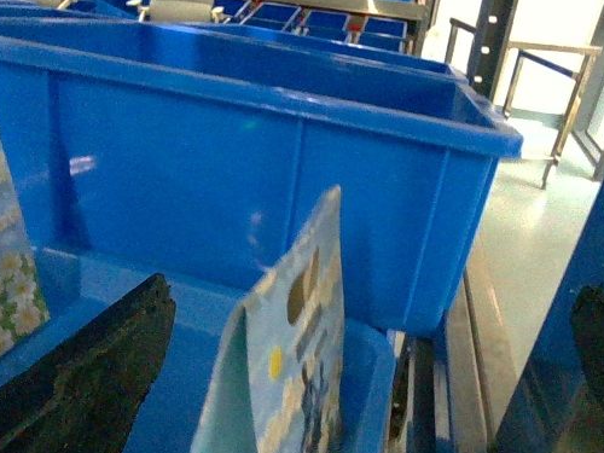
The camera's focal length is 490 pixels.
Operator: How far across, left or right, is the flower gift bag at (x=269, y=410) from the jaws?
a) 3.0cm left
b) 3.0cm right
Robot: a
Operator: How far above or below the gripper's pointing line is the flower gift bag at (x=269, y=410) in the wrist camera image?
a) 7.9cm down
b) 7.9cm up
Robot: a
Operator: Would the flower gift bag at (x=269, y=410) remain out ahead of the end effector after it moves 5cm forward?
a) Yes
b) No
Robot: b
